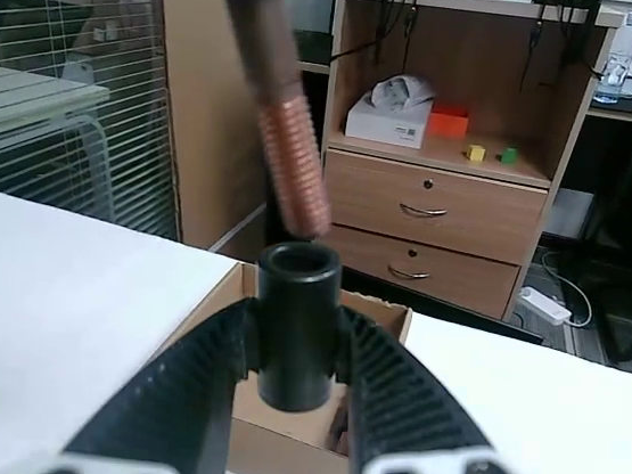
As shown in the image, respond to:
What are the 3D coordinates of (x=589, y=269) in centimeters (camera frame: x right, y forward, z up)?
(83.2, 160.9, -9.9)

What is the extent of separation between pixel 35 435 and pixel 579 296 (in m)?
1.533

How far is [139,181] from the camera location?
111.1 centimetres

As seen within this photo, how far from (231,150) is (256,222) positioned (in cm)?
26.9

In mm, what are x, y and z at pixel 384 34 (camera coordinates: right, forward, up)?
(136, 1030, 402)

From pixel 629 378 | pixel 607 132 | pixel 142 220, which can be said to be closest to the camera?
pixel 629 378

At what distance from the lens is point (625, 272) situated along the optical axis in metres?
1.566

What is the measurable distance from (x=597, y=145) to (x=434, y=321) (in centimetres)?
120.6

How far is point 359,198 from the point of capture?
1.106m

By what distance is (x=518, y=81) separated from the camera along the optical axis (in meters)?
1.134

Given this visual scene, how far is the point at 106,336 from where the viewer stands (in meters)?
0.406

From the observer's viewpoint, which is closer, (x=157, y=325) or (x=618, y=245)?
(x=157, y=325)

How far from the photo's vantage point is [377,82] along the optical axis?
1.196 meters

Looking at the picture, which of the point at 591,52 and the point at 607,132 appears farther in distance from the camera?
the point at 607,132

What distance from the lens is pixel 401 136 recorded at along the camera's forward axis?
43.02 inches

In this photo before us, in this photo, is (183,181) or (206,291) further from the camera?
(183,181)

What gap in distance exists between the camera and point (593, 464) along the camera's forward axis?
0.346m

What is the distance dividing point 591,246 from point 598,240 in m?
0.032

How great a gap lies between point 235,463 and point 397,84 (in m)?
0.967

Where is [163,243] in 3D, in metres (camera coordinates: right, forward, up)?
(-0.156, 0.522, -0.006)

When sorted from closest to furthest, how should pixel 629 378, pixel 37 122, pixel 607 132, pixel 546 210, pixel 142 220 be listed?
pixel 629 378 < pixel 37 122 < pixel 546 210 < pixel 142 220 < pixel 607 132

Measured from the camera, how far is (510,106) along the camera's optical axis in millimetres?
1165

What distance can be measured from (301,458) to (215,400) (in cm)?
21.7
